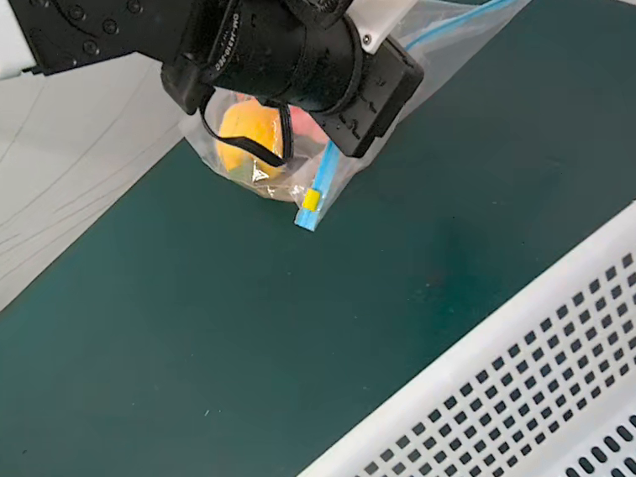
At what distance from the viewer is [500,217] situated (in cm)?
46.1

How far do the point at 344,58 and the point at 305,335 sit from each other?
0.23 meters

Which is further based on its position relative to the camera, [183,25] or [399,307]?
[399,307]

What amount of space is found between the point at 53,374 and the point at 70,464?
0.11m

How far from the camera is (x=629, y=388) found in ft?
1.08

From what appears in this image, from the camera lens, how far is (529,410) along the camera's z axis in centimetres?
31.3

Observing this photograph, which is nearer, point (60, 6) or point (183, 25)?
point (60, 6)

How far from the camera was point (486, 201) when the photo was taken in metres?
0.48

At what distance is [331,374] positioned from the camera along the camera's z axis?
44.0 centimetres

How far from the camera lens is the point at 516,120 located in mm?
516

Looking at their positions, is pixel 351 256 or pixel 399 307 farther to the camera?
pixel 351 256

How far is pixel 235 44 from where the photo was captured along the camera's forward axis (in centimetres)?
27.5

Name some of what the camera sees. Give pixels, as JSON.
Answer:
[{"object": "orange fruit", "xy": [253, 132]}, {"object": "yellow slider", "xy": [310, 200]}]

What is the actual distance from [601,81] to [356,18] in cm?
27.8

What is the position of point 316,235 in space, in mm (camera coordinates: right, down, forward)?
(0, 0, 540)

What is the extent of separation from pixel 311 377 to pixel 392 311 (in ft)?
0.27

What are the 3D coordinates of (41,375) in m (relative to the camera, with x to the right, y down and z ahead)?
(-0.290, 0.137, 0.593)

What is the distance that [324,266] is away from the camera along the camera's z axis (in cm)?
51.1
